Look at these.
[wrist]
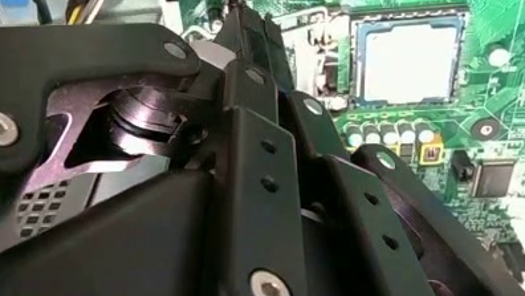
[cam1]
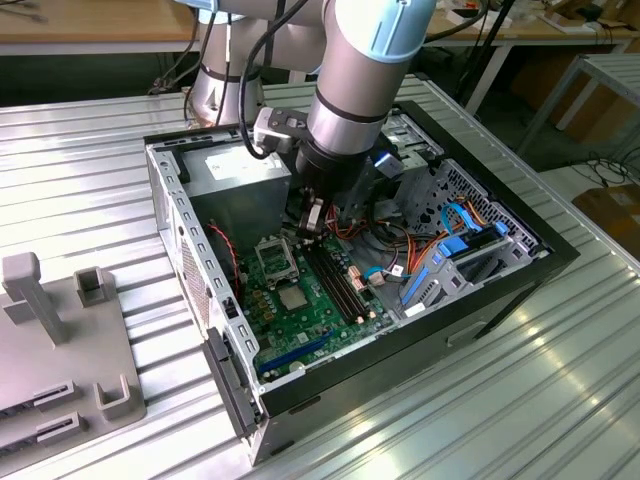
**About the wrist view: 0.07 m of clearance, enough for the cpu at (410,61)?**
yes

